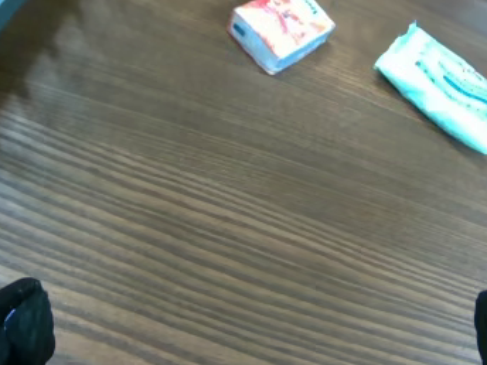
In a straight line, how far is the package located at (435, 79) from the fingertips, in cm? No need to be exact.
Around 33 cm
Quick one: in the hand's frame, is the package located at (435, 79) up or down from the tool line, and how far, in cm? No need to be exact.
Down by 5 cm
